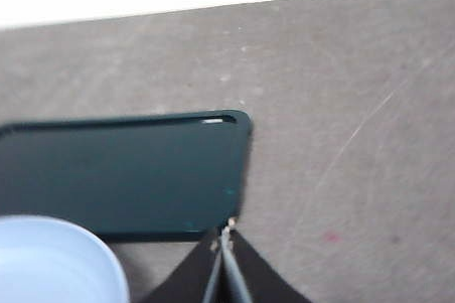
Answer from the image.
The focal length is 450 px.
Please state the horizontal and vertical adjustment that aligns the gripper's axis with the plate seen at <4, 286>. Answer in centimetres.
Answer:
14 cm to the left, 11 cm down
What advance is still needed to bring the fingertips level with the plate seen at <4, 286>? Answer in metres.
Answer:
0.14 m
